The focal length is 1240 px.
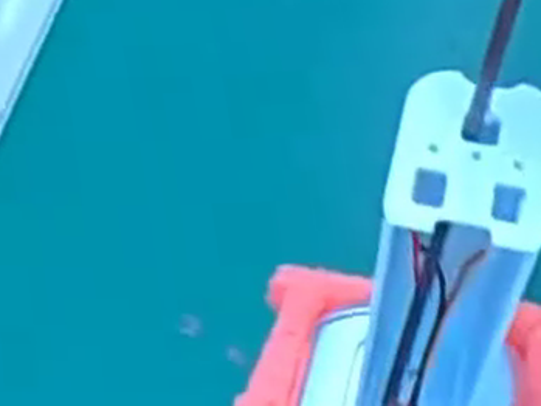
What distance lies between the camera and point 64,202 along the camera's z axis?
551mm

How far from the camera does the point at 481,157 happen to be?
0.651 feet

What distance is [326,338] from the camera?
0.301m

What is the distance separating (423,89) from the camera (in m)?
0.206

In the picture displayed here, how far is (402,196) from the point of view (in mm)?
194

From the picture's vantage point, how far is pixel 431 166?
19.8 cm

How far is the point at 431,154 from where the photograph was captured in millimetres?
199

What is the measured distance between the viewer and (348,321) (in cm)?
29.6

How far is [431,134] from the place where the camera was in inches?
7.88
